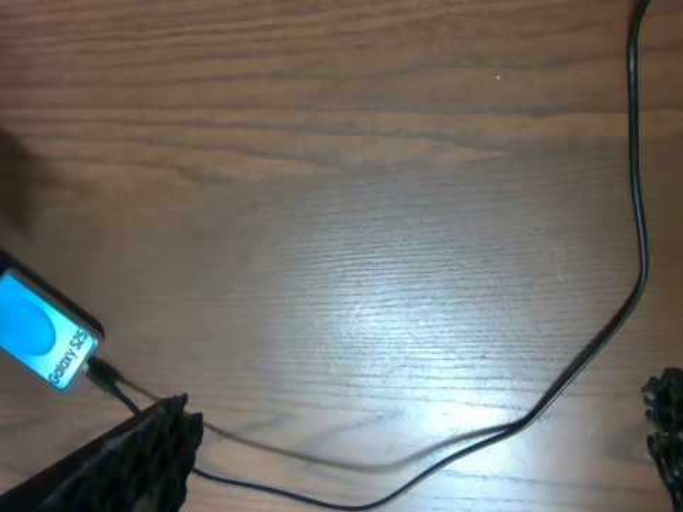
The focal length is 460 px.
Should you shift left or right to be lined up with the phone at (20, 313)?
To reach the phone at (20, 313), the hand has to go left.

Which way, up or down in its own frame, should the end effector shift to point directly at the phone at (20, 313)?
For pointing at the phone at (20, 313), the required vertical shift in gripper coordinates is down.

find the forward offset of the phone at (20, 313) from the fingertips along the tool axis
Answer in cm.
Projected onto the approach axis, the distance from the fingertips to the phone at (20, 313) comes to 21.5cm.

